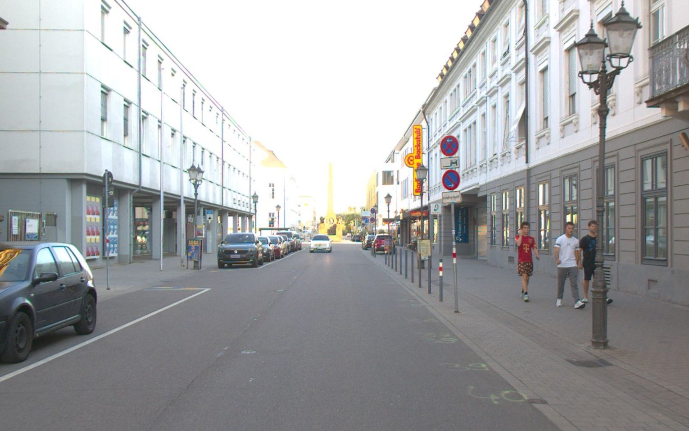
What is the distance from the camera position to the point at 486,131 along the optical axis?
35759 mm

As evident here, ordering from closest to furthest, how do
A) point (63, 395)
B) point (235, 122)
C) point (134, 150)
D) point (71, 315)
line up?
point (63, 395) < point (71, 315) < point (134, 150) < point (235, 122)

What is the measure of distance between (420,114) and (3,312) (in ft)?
179

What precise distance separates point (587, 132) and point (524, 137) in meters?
8.28

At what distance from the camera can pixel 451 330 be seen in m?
11.8

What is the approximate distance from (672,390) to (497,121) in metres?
26.8

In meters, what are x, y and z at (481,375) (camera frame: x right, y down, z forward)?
(1.52, 1.69, 7.99)

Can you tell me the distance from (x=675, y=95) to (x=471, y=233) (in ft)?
123

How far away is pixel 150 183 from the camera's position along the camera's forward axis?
3855 centimetres

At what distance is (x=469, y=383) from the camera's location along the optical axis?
7.54 meters

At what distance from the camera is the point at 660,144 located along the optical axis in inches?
641

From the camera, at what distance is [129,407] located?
6.59 m

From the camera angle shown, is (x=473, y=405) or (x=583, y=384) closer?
(x=473, y=405)

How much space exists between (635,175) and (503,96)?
15.1 metres

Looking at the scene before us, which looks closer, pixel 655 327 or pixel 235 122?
pixel 655 327

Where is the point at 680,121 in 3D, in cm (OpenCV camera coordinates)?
(713, -189, 1527)

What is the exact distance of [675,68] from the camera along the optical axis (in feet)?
44.9

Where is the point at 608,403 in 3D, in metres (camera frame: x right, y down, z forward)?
(2.50, 1.70, 6.79)

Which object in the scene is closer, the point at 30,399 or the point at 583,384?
the point at 30,399

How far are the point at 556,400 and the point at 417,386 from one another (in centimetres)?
139

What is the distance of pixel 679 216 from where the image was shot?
15336 mm

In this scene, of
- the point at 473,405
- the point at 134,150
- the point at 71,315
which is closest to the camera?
the point at 473,405

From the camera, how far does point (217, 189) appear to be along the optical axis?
5973 cm
